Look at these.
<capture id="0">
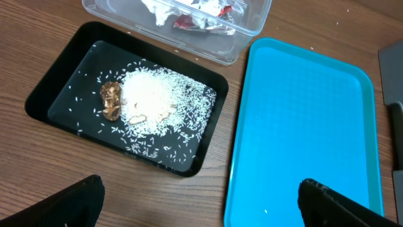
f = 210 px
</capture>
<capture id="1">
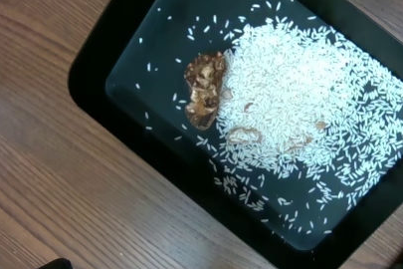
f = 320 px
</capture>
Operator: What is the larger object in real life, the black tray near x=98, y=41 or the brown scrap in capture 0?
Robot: the black tray
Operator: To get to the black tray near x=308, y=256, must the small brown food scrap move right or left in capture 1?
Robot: right
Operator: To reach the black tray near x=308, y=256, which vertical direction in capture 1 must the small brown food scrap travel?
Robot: down
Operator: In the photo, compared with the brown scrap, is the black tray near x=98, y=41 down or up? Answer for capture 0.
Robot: up
